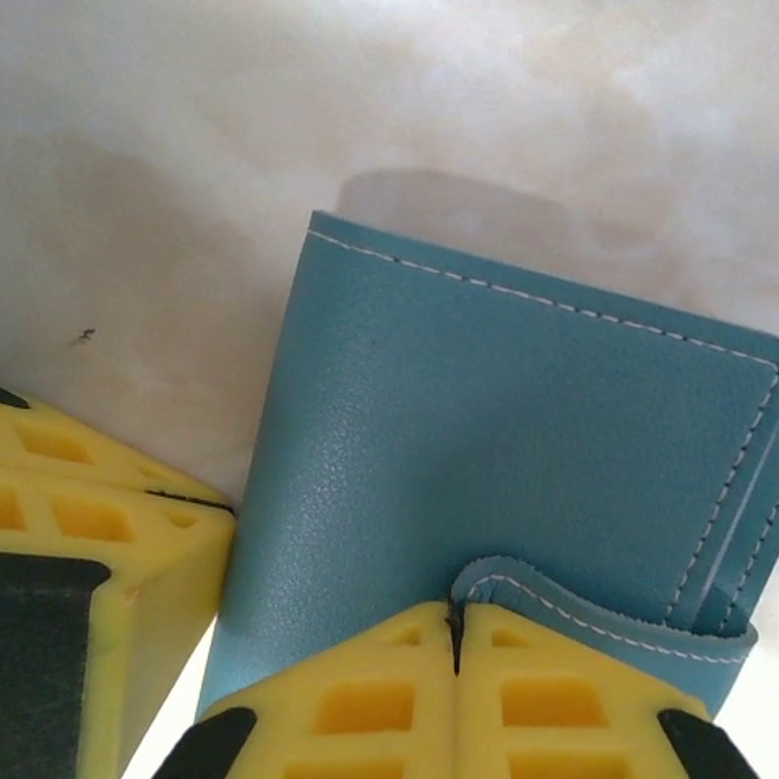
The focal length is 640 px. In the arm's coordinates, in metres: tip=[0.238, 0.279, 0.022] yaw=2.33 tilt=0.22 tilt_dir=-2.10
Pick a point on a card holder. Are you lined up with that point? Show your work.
Card holder: pixel (520, 438)
Going straight down, the gripper lands at: (464, 575)
Error right in the picture ≈ 0.008 m
Error up in the picture ≈ 0.030 m
Picture right, in the arm's axes = (cos(yaw), sin(yaw)) = (cos(2.33), sin(2.33)) = (-0.688, 0.725)
Picture up, in the arm's axes = (-sin(yaw), cos(yaw)) = (-0.725, -0.688)
Move = error right × picture right + error up × picture up = 0.008 × (-0.688, 0.725) + 0.030 × (-0.725, -0.688) = (-0.027, -0.015) m
Goal = tip + move = (0.238, 0.279) + (-0.027, -0.015) = (0.211, 0.264) m
Distance to move = √((-0.027)² + (-0.015)²) = 0.031 m
Lined up (within 0.02 m)? 0.031 ≥ 0.02, so no
